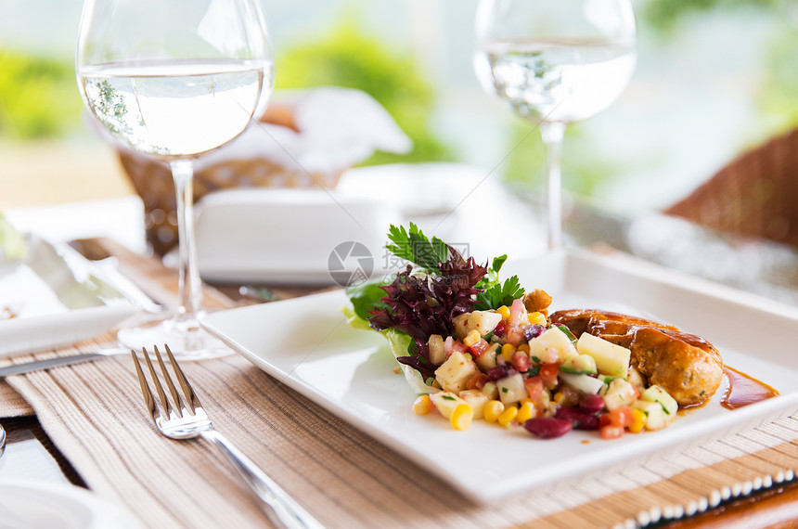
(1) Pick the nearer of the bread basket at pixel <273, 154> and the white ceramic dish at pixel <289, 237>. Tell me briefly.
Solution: Going with the white ceramic dish.
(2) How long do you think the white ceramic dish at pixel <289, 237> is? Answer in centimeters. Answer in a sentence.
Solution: It measures roughly 15.8 centimetres.
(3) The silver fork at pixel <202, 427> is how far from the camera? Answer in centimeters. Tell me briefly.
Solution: 65.3 centimetres.
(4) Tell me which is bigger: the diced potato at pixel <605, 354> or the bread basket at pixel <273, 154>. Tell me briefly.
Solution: the bread basket
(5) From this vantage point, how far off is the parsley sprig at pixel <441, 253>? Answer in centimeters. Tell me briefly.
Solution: Somewhere near 73.3 centimetres.
